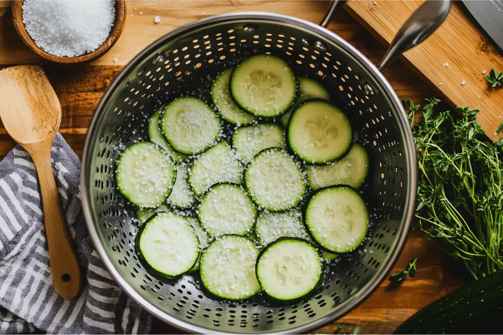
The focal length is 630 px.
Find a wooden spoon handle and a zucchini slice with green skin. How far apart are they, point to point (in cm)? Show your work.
Wooden spoon handle: at (55, 228), depth ≈ 49.3 cm
Zucchini slice with green skin: at (337, 218), depth ≈ 48.7 cm
Gap in the image plane ≈ 21.8 cm
Depth gap = 49.3 - 48.7 = 0.6 cm
Distance = √(gap in the image plane² + depth gap²) = √(21.8² + 0.6²) = 21.8 cm
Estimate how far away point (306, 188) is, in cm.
50.2
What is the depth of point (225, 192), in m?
0.495
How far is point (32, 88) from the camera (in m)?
0.497
